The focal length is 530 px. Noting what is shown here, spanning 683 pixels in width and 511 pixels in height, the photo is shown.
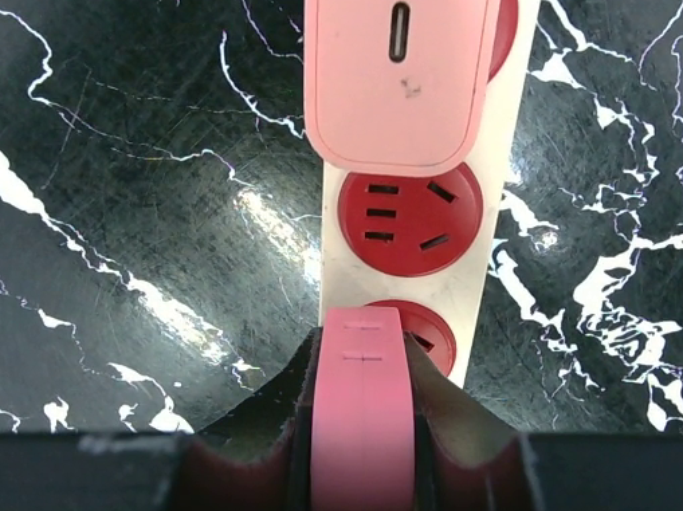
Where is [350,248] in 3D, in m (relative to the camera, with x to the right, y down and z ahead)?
(0.003, -0.002, 0.140)

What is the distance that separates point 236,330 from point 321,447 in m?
0.114

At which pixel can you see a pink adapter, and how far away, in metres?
[396,55], 0.079 metres

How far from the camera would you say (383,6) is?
75 mm

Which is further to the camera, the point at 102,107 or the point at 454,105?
the point at 102,107

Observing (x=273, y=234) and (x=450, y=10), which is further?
(x=273, y=234)

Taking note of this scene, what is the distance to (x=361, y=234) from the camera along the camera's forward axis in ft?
0.448

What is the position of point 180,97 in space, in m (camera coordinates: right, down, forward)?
(-0.047, -0.046, 0.156)

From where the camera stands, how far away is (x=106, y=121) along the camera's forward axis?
0.530ft

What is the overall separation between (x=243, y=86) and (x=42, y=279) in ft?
0.336

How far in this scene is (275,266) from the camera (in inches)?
7.04

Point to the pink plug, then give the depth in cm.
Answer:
(362, 483), 8.1 cm

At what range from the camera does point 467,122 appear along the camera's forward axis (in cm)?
8.1

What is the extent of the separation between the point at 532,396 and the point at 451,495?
145 millimetres

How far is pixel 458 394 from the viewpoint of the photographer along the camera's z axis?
9.4 cm

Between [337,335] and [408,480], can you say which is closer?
[408,480]

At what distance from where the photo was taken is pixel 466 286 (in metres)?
0.143

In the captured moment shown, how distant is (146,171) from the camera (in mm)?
168
